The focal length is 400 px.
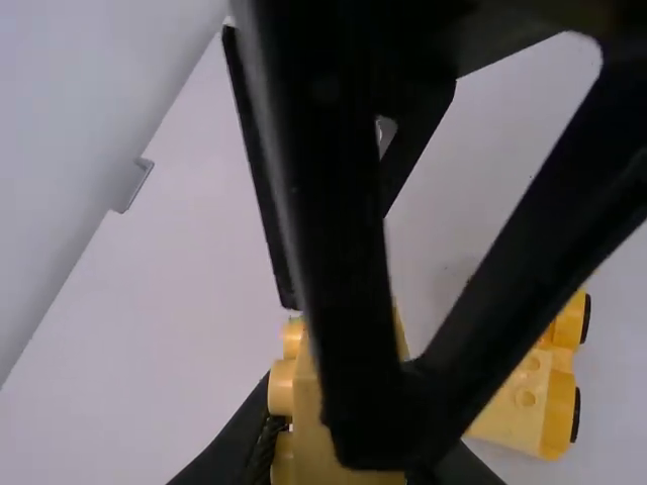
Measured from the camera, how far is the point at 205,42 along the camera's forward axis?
48.9cm

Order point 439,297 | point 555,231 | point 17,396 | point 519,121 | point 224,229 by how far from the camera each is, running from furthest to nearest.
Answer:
1. point 17,396
2. point 224,229
3. point 519,121
4. point 439,297
5. point 555,231

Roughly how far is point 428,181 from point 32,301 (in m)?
0.42

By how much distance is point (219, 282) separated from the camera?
0.33m

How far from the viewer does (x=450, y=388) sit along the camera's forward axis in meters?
0.05

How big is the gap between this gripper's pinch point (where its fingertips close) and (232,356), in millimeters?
218

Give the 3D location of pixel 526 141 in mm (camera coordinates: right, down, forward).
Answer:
(130, -70, 263)

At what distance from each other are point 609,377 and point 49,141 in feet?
1.61

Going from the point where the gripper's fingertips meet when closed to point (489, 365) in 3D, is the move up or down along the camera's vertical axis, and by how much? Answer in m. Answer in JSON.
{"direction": "up", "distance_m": 0.020}

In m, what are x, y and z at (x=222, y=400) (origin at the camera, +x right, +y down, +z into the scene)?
(-0.079, 0.111, 0.283)

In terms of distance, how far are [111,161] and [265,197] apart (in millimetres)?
423

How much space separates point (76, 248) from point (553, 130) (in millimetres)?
473

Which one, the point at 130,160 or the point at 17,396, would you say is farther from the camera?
the point at 130,160

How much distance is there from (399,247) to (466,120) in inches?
4.22

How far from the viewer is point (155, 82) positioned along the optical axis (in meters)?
0.45

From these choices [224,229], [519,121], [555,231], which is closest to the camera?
[555,231]

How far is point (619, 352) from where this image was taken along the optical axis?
202 mm

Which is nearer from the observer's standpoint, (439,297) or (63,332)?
(439,297)

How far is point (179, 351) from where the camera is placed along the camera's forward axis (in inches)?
12.44

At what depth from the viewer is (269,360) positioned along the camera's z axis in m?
0.28

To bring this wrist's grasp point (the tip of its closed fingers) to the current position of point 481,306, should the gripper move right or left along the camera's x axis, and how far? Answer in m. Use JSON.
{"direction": "right", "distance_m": 0.018}

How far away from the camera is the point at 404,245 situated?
272 millimetres

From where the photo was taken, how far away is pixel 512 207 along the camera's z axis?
0.824 feet

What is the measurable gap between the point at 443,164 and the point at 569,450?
0.614 ft

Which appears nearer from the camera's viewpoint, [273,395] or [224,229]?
[273,395]

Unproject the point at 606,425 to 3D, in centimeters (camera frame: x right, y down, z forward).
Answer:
(13.5, 8.9, 19.3)

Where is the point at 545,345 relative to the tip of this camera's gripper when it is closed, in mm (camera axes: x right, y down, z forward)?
(106, 15, 101)
